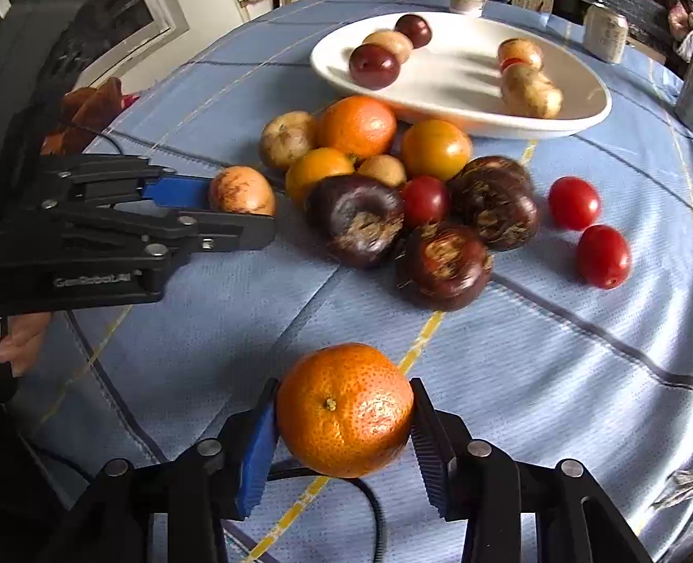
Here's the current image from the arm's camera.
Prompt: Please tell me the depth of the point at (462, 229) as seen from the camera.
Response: 13.8 cm.

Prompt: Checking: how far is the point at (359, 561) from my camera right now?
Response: 9.3 cm.

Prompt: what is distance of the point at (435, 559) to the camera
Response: 8.9 cm.

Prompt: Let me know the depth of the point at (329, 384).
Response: 9.2 cm.

